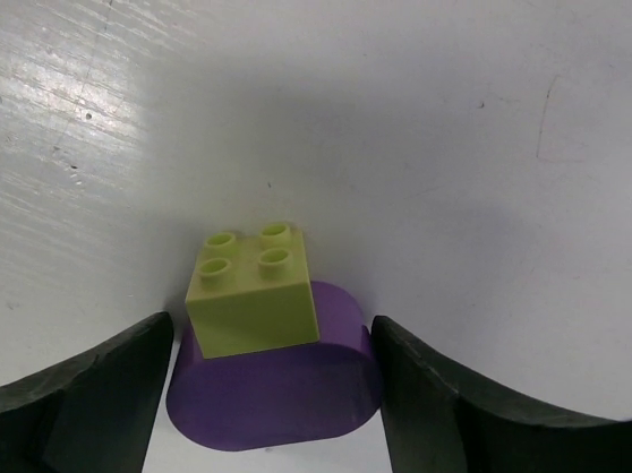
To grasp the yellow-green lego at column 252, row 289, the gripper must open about 31 mm.
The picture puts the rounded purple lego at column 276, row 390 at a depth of 124 mm.
